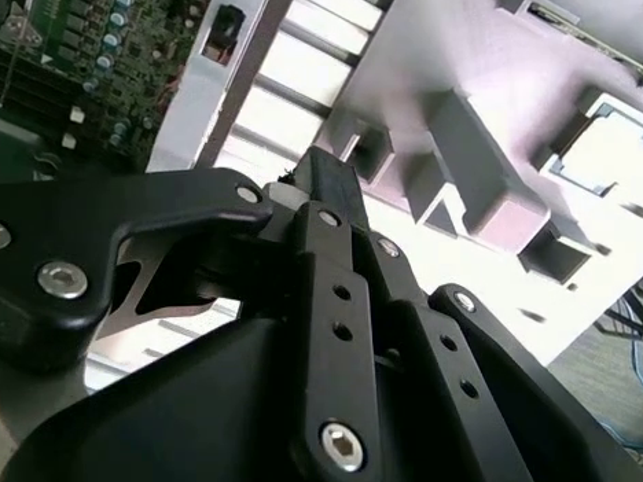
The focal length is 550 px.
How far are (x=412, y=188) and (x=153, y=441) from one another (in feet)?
1.151

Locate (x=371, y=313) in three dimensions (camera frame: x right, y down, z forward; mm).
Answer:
(10, 14, 110)

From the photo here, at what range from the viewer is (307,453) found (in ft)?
0.202

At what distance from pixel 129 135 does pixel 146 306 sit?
0.281 metres

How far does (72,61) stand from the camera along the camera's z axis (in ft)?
1.067

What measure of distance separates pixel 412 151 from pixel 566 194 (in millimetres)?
119

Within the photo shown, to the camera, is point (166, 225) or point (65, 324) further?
point (166, 225)

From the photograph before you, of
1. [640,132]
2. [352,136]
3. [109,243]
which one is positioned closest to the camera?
[109,243]

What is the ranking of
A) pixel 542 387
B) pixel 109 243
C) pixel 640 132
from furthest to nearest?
1. pixel 640 132
2. pixel 542 387
3. pixel 109 243

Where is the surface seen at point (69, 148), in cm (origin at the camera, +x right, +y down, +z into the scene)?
(-16.7, -6.1, 34.8)

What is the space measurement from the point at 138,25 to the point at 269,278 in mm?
267

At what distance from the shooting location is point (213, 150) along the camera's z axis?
1.206 ft

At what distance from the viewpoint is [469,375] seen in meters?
0.090

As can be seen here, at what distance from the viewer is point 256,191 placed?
0.117m

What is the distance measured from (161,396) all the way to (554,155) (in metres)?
0.364

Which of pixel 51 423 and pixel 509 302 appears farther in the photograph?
pixel 509 302

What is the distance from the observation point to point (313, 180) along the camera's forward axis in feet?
0.474

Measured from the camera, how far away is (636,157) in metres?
0.391

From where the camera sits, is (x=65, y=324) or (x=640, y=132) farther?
(x=640, y=132)

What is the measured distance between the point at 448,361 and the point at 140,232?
0.054 metres

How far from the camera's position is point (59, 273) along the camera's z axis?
0.072 metres

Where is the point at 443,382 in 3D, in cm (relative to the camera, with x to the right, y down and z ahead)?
(1.8, 2.1, 8.4)

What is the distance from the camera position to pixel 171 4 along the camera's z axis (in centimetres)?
30.9
